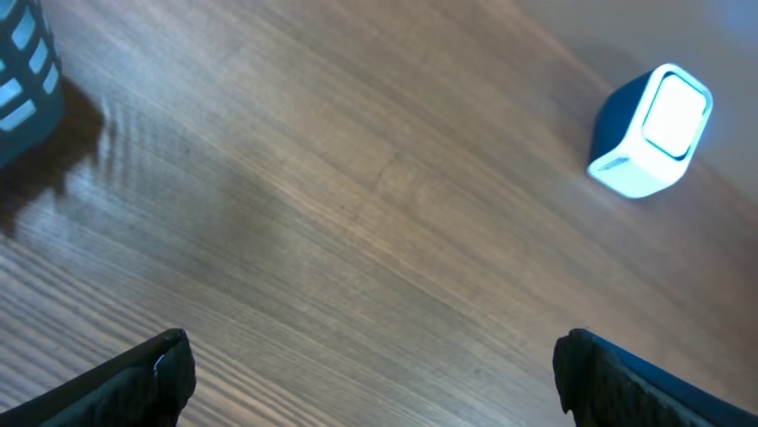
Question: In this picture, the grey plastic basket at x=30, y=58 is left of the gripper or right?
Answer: left

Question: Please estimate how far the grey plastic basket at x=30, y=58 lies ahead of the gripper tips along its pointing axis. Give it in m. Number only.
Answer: 0.142

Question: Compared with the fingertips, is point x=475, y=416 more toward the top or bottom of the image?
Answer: bottom

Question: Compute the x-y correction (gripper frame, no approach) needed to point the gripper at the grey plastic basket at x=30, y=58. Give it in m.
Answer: 0.181 left, 0.058 up

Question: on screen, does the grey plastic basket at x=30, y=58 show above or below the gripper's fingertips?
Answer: above

